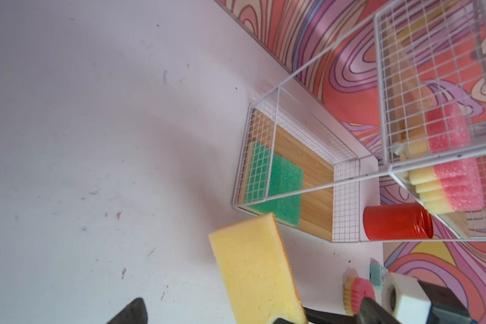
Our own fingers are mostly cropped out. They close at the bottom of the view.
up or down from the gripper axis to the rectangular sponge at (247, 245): Down.
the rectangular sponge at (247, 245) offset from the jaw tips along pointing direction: 4.2 inches.
